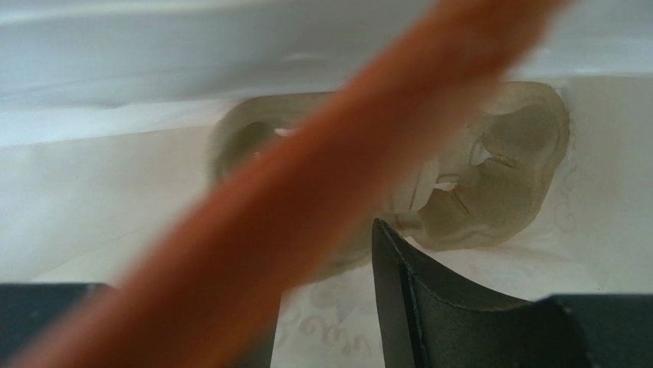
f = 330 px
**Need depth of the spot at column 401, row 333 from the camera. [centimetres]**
Its depth is about 8.6 centimetres.

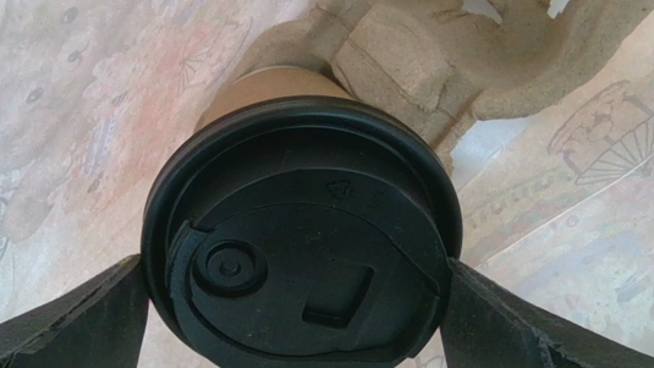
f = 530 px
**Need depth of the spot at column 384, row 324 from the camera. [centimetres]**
Its depth is about 14.0 centimetres.

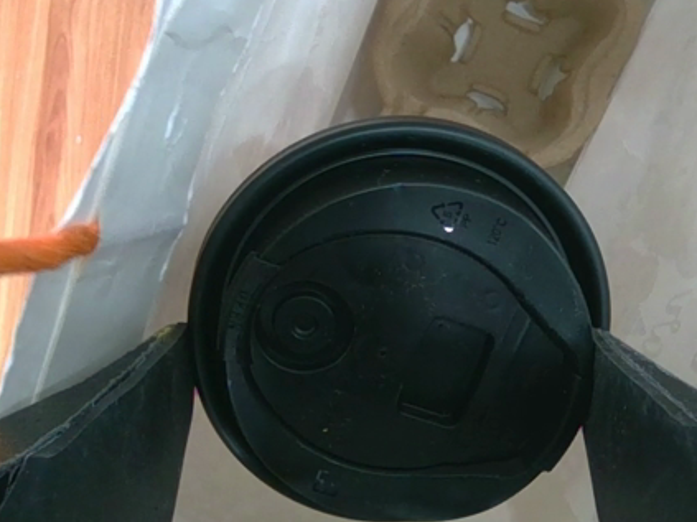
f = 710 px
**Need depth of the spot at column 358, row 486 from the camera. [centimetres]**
Its depth is about 13.9 centimetres.

